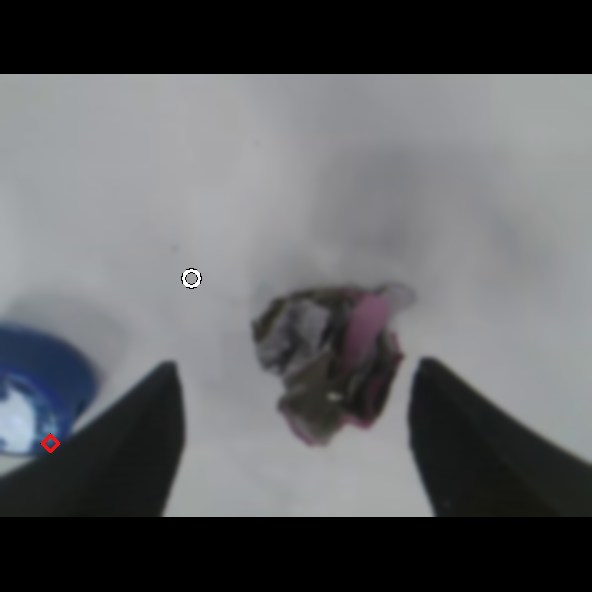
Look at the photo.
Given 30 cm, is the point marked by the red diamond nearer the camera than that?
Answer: Yes.
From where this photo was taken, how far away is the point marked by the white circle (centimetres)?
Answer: 13.6 cm.
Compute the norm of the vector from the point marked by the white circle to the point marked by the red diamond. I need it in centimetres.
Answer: 6.5 cm.
